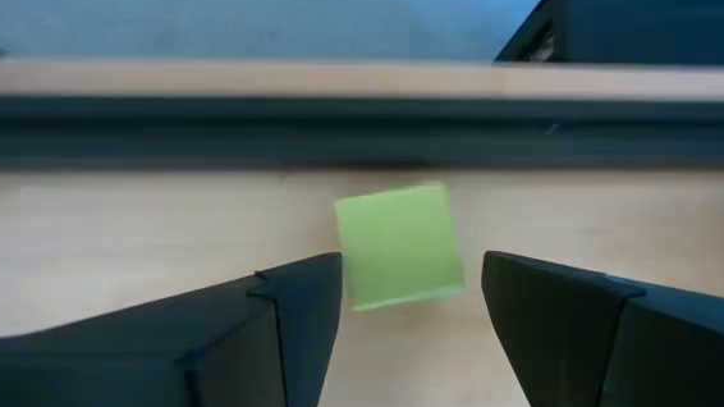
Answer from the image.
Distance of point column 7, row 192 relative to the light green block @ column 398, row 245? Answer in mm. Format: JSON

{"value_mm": 130}

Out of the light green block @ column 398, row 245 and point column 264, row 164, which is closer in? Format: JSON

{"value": "light green block @ column 398, row 245"}

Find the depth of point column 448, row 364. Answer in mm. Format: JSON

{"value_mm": 139}

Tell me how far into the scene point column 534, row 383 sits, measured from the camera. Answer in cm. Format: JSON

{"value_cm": 8.3}

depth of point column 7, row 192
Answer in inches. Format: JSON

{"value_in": 5.4}

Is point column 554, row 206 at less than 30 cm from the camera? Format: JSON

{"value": true}

